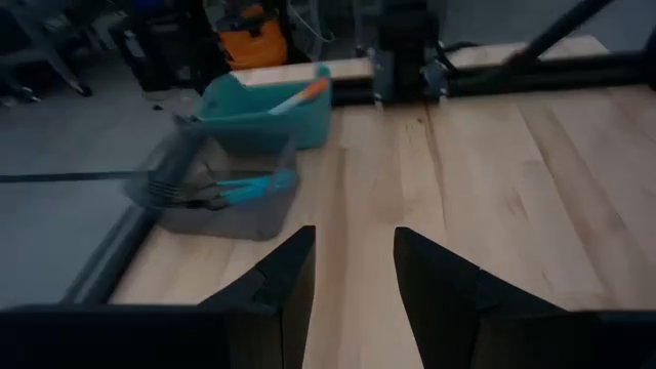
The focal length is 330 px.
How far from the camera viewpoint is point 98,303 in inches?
14.56

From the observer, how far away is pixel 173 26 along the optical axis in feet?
7.67

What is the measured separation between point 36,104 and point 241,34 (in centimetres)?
211.0

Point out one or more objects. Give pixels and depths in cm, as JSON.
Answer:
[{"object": "orange-handled utensil", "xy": [302, 96], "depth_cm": 54.3}]

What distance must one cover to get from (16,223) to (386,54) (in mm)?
2268

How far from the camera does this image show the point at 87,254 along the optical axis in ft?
5.16

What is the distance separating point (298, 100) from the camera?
1.782 ft

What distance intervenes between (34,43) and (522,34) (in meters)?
3.88

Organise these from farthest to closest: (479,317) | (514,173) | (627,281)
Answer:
(514,173) > (627,281) > (479,317)

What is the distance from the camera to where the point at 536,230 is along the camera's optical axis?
0.36 m

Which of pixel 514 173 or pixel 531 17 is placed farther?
pixel 531 17

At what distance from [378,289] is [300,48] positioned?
2619 millimetres

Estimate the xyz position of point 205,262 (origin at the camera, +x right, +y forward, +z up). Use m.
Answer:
(-0.151, 0.401, -0.091)

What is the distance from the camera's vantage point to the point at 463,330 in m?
0.06

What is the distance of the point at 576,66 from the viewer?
1.777ft

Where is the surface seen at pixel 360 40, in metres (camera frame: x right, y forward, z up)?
(0.239, 2.629, 1.168)

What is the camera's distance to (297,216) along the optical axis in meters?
0.43

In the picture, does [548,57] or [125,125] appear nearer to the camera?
[548,57]
